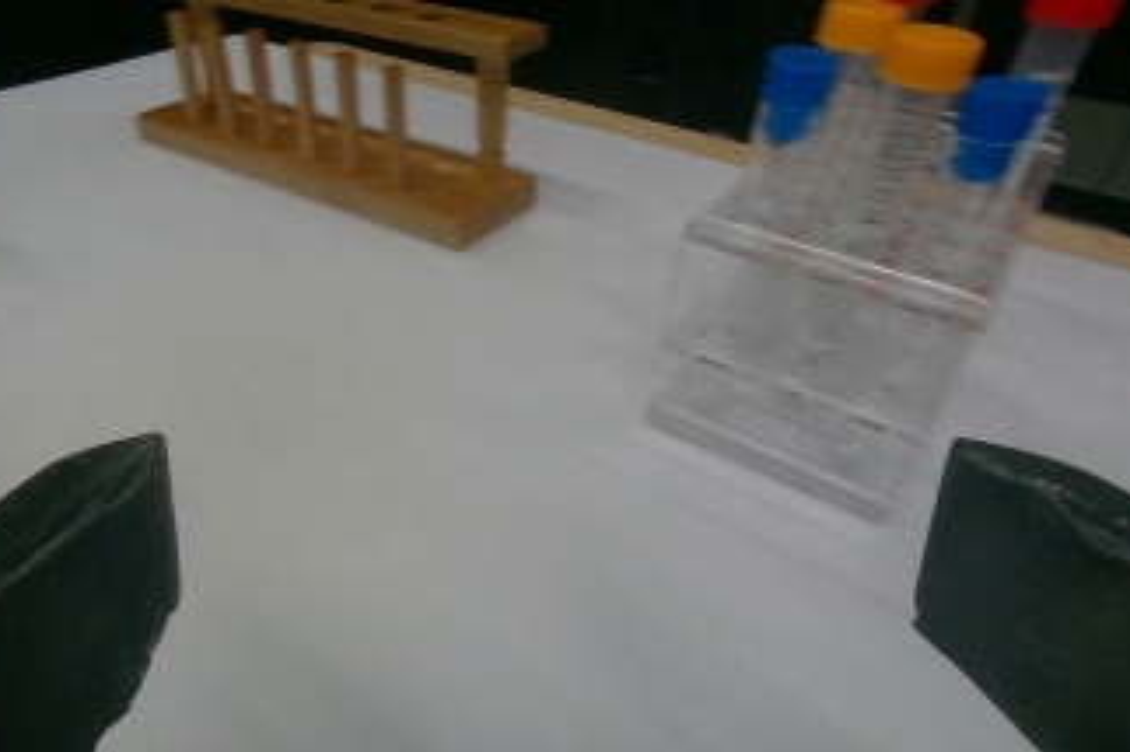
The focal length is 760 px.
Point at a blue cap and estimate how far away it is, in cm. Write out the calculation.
Position in the image: (799, 75)
Endpoints: (788, 142), (805, 46)
Apparent size = sqrt((805 - 788)^2 + (142 - 46)^2) = 97 px
Physical size: about 2.3 cm
Depth = focal length * physical size / apparent size = 760 * 2.3 / 97 = 18.0 cm
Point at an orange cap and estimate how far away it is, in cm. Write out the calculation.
Position in the image: (928, 61)
Endpoints: (885, 46), (973, 68)
Apparent size = sqrt((973 - 885)^2 + (68 - 46)^2) = 91 px
Physical size: about 2.1 cm
Depth = focal length * physical size / apparent size = 760 * 2.1 / 91 = 17.5 cm
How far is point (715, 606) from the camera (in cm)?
20.1
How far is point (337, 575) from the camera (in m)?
0.207
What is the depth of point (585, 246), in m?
0.360
